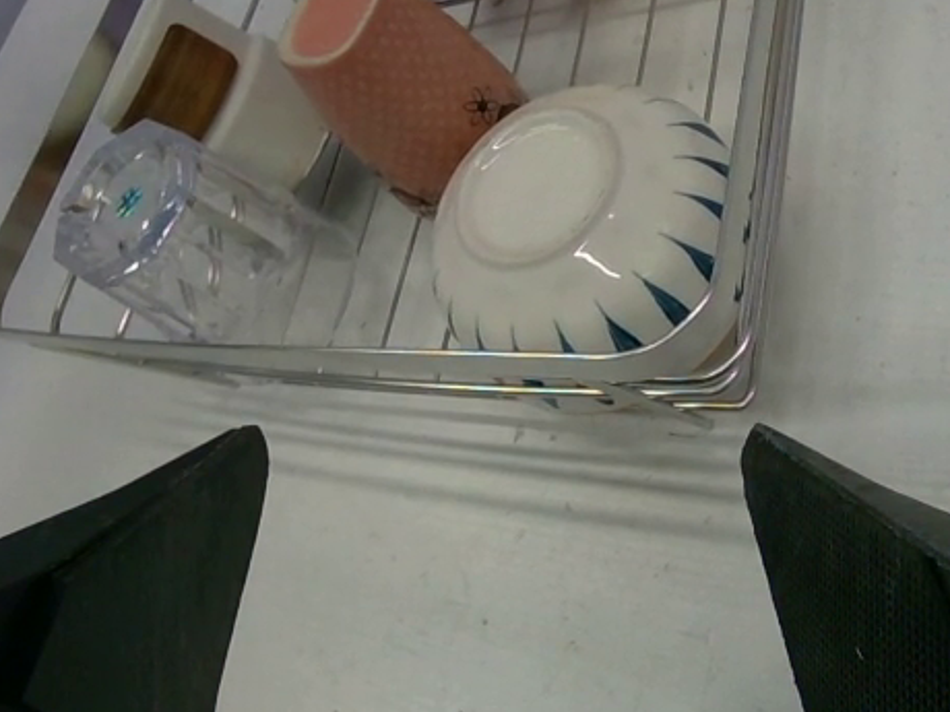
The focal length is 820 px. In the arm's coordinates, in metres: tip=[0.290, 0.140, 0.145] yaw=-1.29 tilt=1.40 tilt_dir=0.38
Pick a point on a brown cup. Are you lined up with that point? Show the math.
Brown cup: at (199, 81)
Where the gripper would land, going straight down: (717, 560)
Offset right in the picture: about -0.160 m
Offset up in the picture: about 0.188 m
Picture right, in the arm's axes = (cos(yaw), sin(yaw)) = (cos(-1.29), sin(-1.29)) = (0.277, -0.961)
Picture up, in the arm's axes = (-sin(yaw), cos(yaw)) = (0.961, 0.277)
Move = offset right * picture right + offset up * picture up = -0.160 * (0.277, -0.961) + 0.188 * (0.961, 0.277) = (0.136, 0.206) m
Goal = tip + move = (0.290, 0.140) + (0.136, 0.206) = (0.426, 0.346) m
Distance to move = sqrt(0.136^2 + 0.206^2) = 0.247 m
Lined up (within 0.02 m)? 0.247 >= 0.02, so no
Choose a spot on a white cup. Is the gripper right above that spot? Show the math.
White cup: at (583, 219)
Where the gripper would land, going straight down: (717, 560)
Offset right in the picture: about -0.004 m
Offset up in the picture: about 0.079 m
Picture right, in the arm's axes = (cos(yaw), sin(yaw)) = (cos(-1.29), sin(-1.29)) = (0.277, -0.961)
Picture up, in the arm's axes = (-sin(yaw), cos(yaw)) = (0.961, 0.277)
Move = offset right * picture right + offset up * picture up = -0.004 * (0.277, -0.961) + 0.079 * (0.961, 0.277) = (0.075, 0.026) m
Goal = tip + move = (0.290, 0.140) + (0.075, 0.026) = (0.365, 0.166) m
Distance to move = sqrt(0.075^2 + 0.026^2) = 0.079 m
Lined up (within 0.02 m)? 0.079 >= 0.02, so no
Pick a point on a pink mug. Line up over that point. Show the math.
Pink mug: at (397, 73)
Where the gripper would land, going straight down: (717, 560)
Offset right in the picture: about -0.058 m
Offset up in the picture: about 0.144 m
Picture right, in the arm's axes = (cos(yaw), sin(yaw)) = (cos(-1.29), sin(-1.29)) = (0.277, -0.961)
Picture up, in the arm's axes = (-sin(yaw), cos(yaw)) = (0.961, 0.277)
Move = offset right * picture right + offset up * picture up = -0.058 * (0.277, -0.961) + 0.144 * (0.961, 0.277) = (0.122, 0.096) m
Goal = tip + move = (0.290, 0.140) + (0.122, 0.096) = (0.412, 0.236) m
Distance to move = sqrt(0.122^2 + 0.096^2) = 0.155 m
Lined up already (within 0.02 m)? 0.155 >= 0.02, so no
